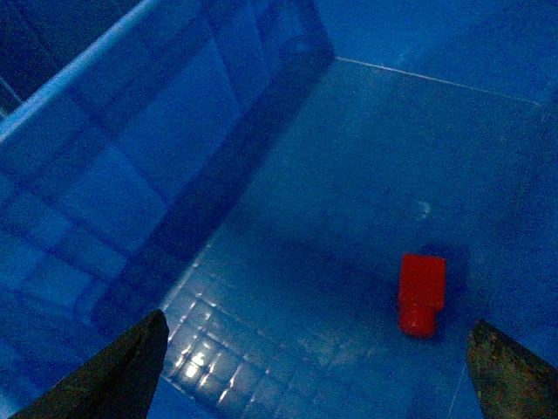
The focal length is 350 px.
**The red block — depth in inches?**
around 10.1 inches

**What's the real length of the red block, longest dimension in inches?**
around 2.4 inches

